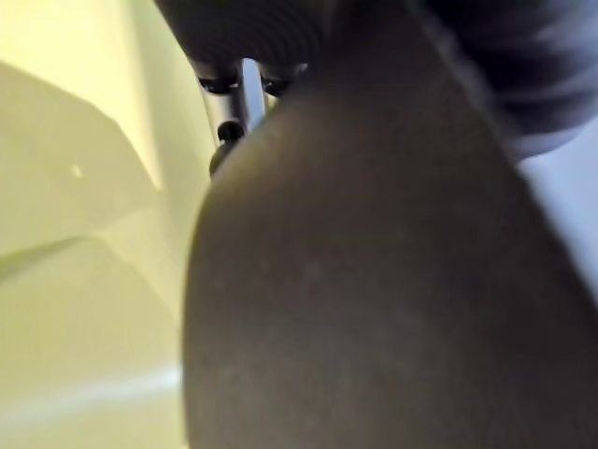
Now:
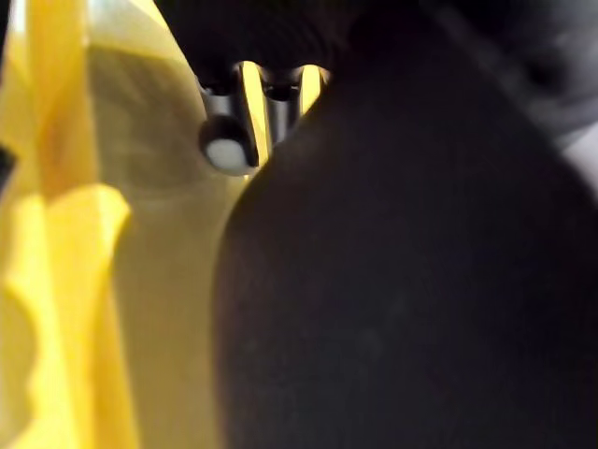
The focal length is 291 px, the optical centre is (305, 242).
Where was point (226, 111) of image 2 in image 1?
moved
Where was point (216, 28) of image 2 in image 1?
moved
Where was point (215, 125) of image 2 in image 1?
moved
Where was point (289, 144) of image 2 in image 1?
moved
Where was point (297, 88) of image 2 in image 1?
moved
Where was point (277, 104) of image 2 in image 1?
moved
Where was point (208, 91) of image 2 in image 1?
on the gripper
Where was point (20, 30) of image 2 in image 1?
out of view
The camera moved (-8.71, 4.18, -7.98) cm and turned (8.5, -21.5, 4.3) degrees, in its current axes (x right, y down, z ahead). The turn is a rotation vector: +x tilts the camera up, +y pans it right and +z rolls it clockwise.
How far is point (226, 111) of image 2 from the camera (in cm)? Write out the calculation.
Same point in image 1: it moved, so can't triangulate
Depth by eye: about 11.8 cm
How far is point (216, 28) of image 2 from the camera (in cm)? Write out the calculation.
Same point in image 1: it moved, so can't triangulate
Depth by eye: about 7.9 cm
